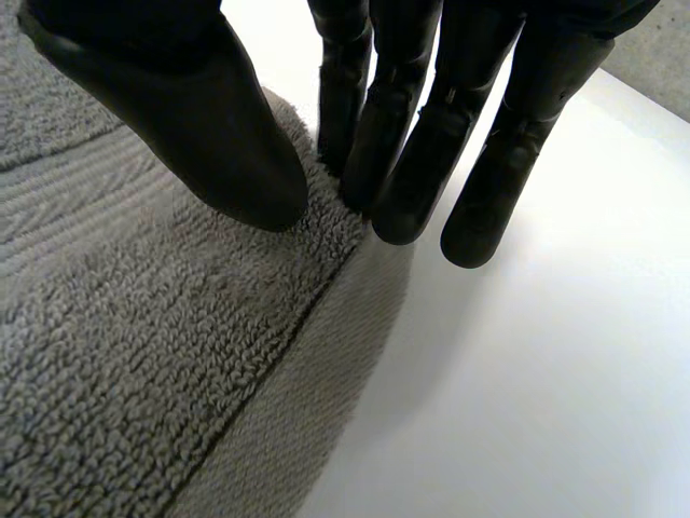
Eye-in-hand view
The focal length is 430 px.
Report the depth value at pixel (642, 54). [cm] Return JSON.
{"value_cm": 45.0}
Depth reading at pixel (616, 78), in cm? Return JSON.
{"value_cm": 47.0}
depth from camera for pixel (613, 114)
[cm] Return JSON.
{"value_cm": 37.1}
Depth to pixel (650, 60), please. [cm] Return JSON.
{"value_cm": 44.6}
Pixel (642, 54) is how far from pixel (613, 114), in cm? Return JSON.
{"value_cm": 14.6}
Calculate the distance from pixel (650, 60) to pixel (616, 78). [cm] Return JSON.
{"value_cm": 3.3}
